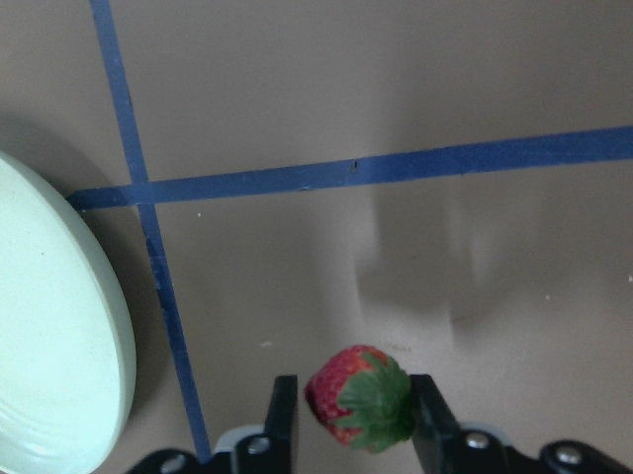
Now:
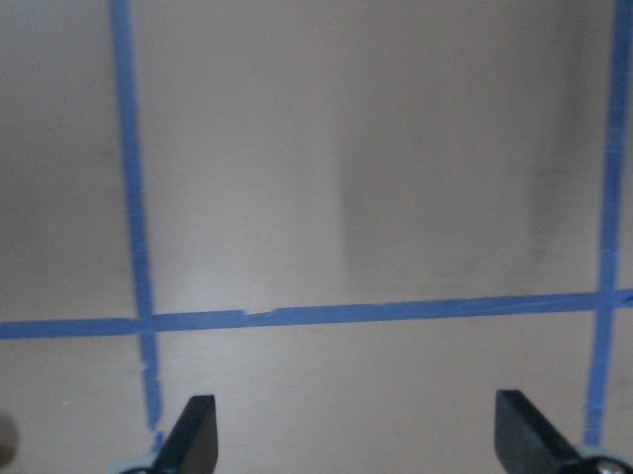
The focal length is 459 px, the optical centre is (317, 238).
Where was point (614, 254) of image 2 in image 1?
out of view
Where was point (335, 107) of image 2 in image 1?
out of view
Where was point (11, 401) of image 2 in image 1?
[512, 278]
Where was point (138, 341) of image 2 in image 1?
out of view
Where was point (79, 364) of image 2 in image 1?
out of view
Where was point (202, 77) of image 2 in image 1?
out of view
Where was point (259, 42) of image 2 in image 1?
out of view
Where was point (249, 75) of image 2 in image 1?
out of view
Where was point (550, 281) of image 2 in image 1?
out of view
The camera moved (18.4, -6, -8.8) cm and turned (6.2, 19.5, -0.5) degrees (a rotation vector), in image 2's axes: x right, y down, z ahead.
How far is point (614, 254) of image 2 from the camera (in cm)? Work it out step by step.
In image 1: out of view, so can't triangulate
Depth by eye ≈ 23.6 cm
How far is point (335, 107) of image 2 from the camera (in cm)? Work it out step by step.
In image 1: out of view, so can't triangulate
Depth by eye ≈ 22.7 cm
